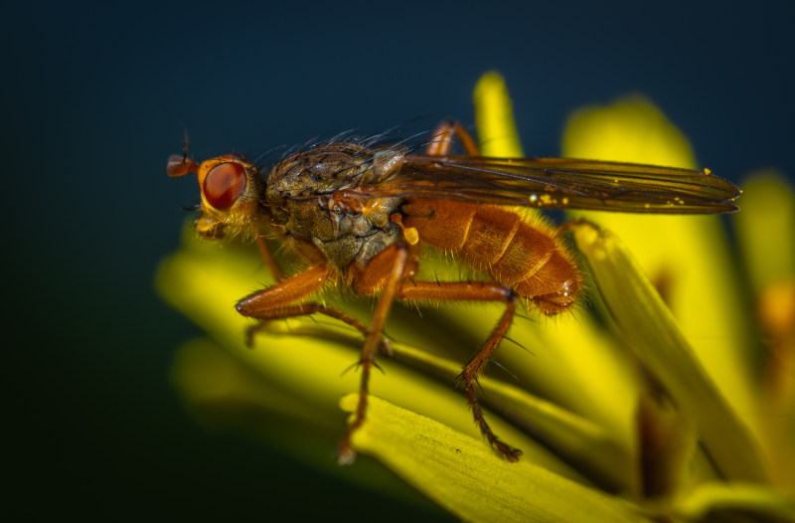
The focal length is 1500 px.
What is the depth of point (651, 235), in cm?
3.4
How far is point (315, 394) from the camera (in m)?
0.030
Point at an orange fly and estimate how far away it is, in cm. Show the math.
Position in the image: (429, 210)
Edges: (199, 234), (731, 210)
Size in the image = √((731 − 199)² + (234 − 210)²) = 533 px
Real size ≈ 1.0 cm
Depth = focal length × real size / size in the image = 1500 × 1.0 / 533 = 2.8 cm
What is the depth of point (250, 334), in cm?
3.0
